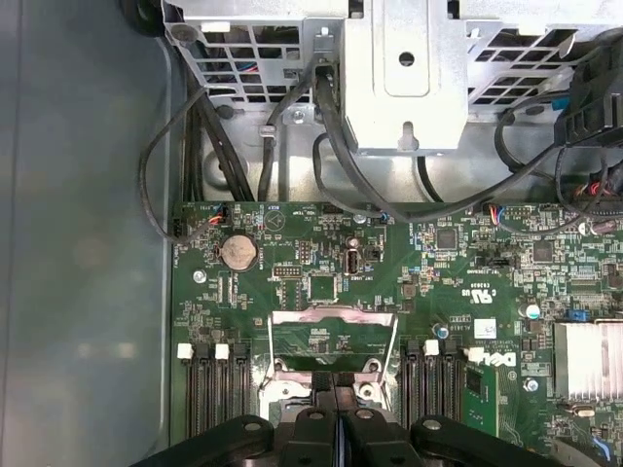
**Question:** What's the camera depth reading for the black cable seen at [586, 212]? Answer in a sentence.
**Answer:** Relative to the camera, the black cable seen at [586, 212] sits at a depth of 8.5 in.

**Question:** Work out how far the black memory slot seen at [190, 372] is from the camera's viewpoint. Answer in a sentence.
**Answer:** The camera is separated from the black memory slot seen at [190, 372] by 8.7 in.

